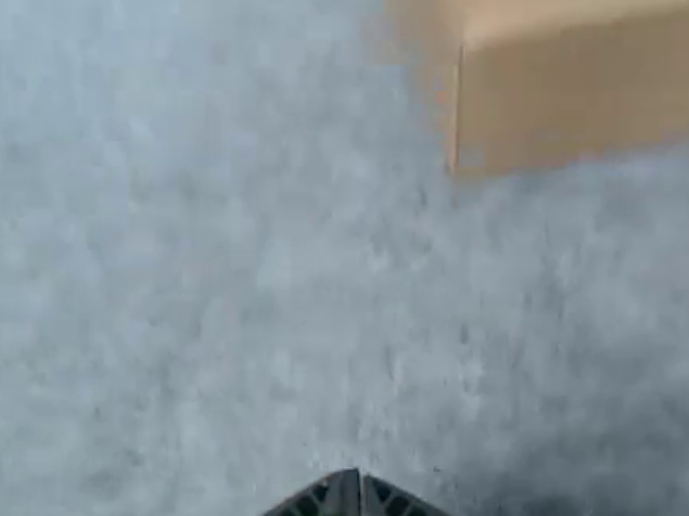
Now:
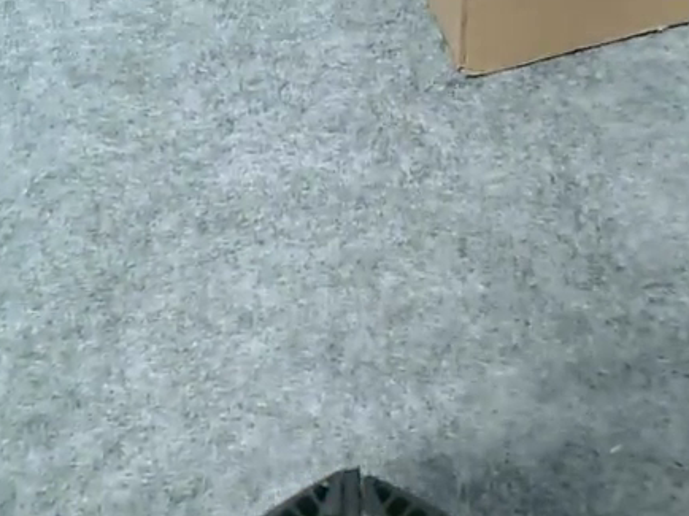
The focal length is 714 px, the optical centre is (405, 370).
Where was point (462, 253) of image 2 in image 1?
[464, 341]
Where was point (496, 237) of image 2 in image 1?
[492, 330]
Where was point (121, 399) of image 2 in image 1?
[175, 461]
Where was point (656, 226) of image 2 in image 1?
[627, 322]
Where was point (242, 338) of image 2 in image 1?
[279, 411]
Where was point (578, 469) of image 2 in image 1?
out of view
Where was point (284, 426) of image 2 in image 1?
hidden
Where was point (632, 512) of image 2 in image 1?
out of view
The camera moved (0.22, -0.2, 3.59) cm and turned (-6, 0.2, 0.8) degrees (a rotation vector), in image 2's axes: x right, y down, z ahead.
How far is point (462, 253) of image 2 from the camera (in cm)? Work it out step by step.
In image 1: (464, 341)
Lens distortion: small
Corrected for the turn = (464, 341) rotated by (6, -0.2, -0.8) degrees = (461, 265)
Disparity in y = 265 - 253 = 12 px
Pixels from centre = 265 - 370 = -105 px
Depth = (focal length * move down - pixels from centre * move ahead) / disparity = (714 * (-0.2) - (-105) * 3.59) / 12 = (-142.8 - (-376.95)) / 12 = 234.15 / 12 = 19.5 cm
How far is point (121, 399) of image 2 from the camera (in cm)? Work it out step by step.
In image 1: (175, 461)
Lens distortion: small
Corrected for the turn = (175, 461) rotated by (6, -0.2, -0.8) degrees = (175, 389)
Disparity in x = 175 - 121 = 54 px
Pixels from centre = 175 - 405 = -230 px
Depth = (focal length * move right - pixels from centre * move ahead) / disparity = (714 * 0.22 - (-230) * 3.59) / 54 = (157.08 - (-825.7)) / 54 = 982.78 / 54 = 18.2 cm
